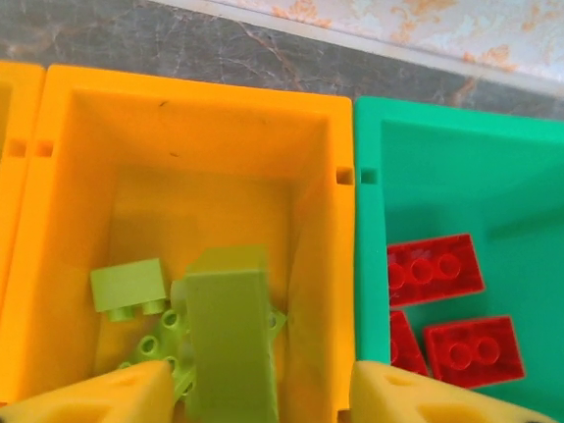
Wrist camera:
> Before I do anything, I need to know how wide the lime green lego @ 133,285 is. Round it. Use a full sentence.
To fit around the lime green lego @ 133,285, the fingers should spread 3 centimetres.
